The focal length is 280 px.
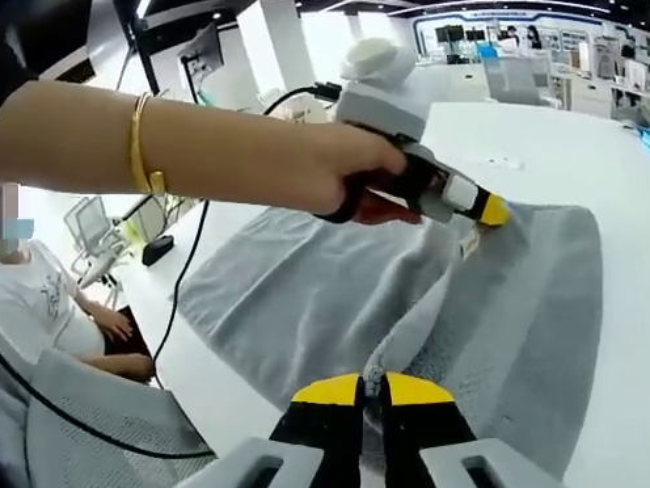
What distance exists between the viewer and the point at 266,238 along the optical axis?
1.476ft

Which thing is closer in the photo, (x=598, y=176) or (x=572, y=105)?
(x=598, y=176)

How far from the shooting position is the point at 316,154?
0.153 m

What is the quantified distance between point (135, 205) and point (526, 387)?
0.855 meters

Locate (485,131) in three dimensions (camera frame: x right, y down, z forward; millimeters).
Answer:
(391, -288, 567)

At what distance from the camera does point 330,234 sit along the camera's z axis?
39.3cm

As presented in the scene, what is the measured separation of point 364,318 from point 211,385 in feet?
0.595

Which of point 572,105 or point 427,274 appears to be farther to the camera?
point 572,105

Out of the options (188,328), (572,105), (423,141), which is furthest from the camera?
(572,105)

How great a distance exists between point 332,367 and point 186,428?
0.181 m

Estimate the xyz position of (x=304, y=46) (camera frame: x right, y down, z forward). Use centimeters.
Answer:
(-50.0, -352.3, 404.9)

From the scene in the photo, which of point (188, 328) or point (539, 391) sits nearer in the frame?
point (539, 391)

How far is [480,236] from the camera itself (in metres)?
0.233

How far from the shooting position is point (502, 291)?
0.184m

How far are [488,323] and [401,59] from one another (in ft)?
0.651

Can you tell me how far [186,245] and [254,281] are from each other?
279 mm

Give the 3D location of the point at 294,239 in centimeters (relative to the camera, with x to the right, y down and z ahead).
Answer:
(-4.6, -0.7, 41.6)

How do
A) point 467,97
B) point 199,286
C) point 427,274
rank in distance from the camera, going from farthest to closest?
point 467,97
point 199,286
point 427,274

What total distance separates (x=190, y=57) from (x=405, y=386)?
2307 mm

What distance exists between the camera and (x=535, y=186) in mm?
337

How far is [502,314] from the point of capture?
171 millimetres

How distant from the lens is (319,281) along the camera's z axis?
32.3cm

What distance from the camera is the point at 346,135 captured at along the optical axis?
16.0cm
